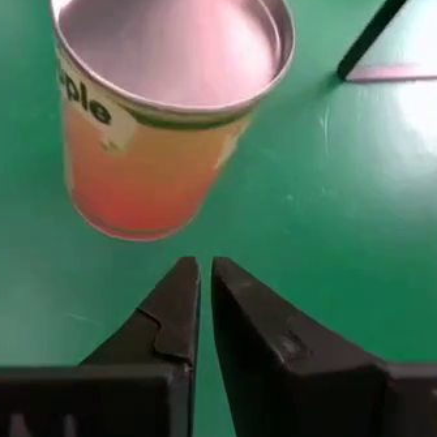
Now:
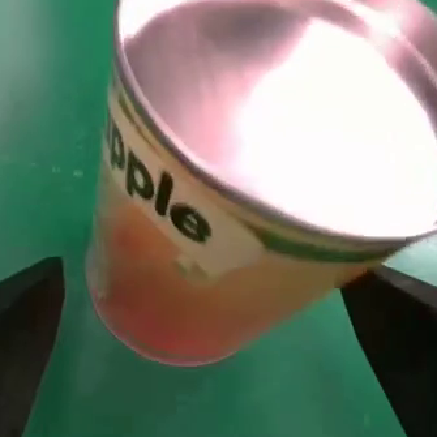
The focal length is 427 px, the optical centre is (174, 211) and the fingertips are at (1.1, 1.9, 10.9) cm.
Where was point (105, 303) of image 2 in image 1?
[76, 193]
